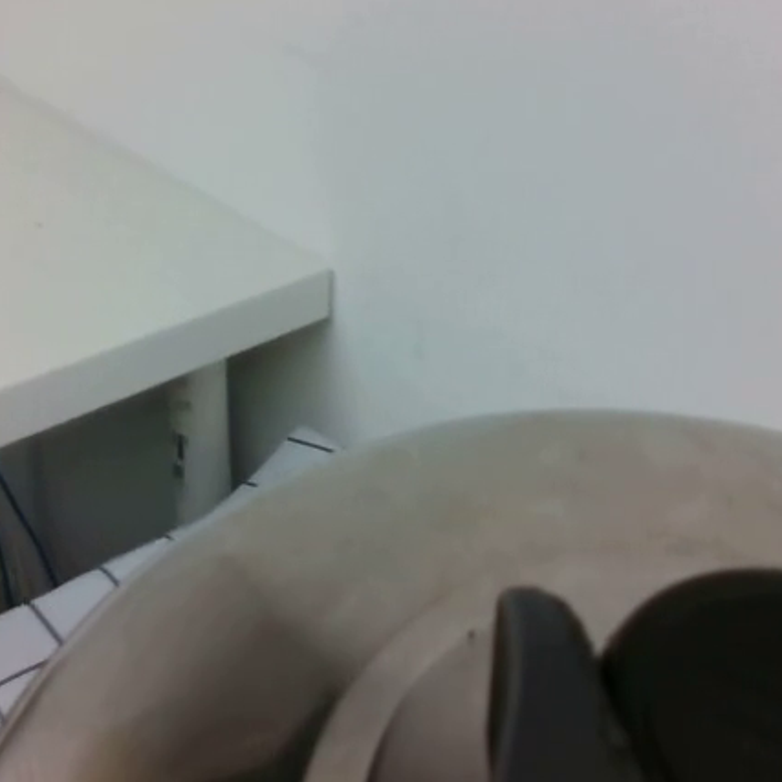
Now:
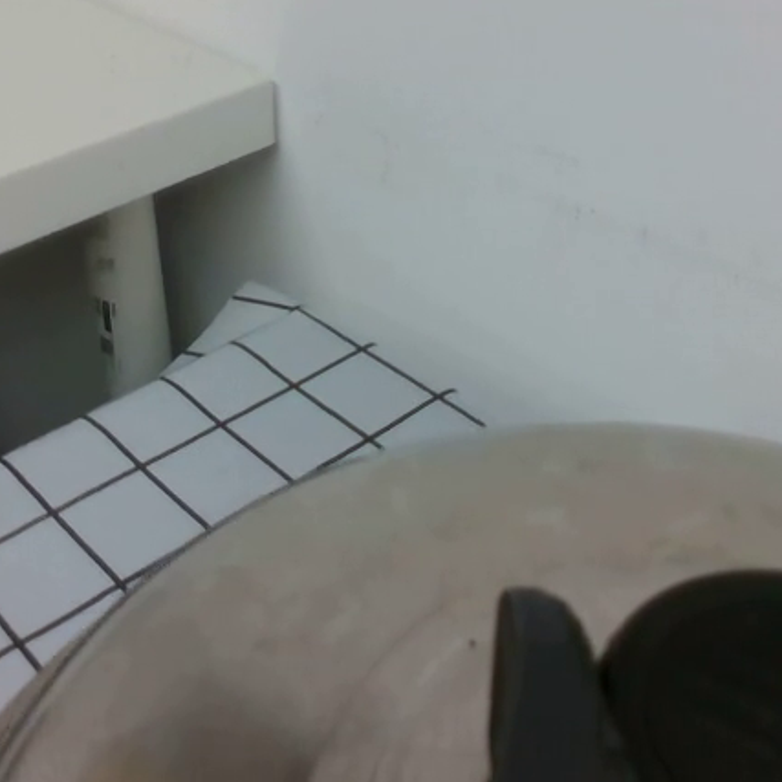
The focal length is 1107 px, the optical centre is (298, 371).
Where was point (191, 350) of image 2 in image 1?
[249, 481]
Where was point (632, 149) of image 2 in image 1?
[608, 361]
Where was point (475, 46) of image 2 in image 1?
[492, 270]
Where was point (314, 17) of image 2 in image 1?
[368, 229]
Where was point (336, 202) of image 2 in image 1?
[377, 370]
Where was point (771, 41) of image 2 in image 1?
[707, 299]
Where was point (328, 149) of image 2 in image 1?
[373, 328]
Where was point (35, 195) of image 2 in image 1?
[141, 357]
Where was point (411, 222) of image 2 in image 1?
[437, 393]
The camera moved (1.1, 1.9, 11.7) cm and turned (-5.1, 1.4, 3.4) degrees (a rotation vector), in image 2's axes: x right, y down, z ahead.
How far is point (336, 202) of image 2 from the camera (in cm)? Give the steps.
Same point in image 1: (377, 370)
Lens distortion: small
With the camera's turn undone = (377, 370) rotated by (5.1, -1.4, -3.4) degrees = (347, 267)
Parallax in y = 267 - 202 = 65 px
Pixels from centre = 267 - 371 = -104 px
Depth = (focal length * move down - pixels from centre * move ahead) / parallax = (1107 * 1.9 - (-104) * 11.7) / 65 = (2103.3 - (-1216.8)) / 65 = 3320.1 / 65 = 51.1 cm
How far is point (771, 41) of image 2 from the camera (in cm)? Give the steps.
Same point in image 1: (707, 299)
Lens distortion: small
With the camera's turn undone = (707, 299) rotated by (5.1, -1.4, -3.4) degrees = (673, 177)
Parallax in y = 177 - 41 = 136 px
Pixels from centre = 177 - 371 = -194 px
Depth = (focal length * move down - pixels from centre * move ahead) / parallax = (1107 * 1.9 - (-194) * 11.7) / 136 = (2103.3 - (-2269.8)) / 136 = 4373.1 / 136 = 32.2 cm
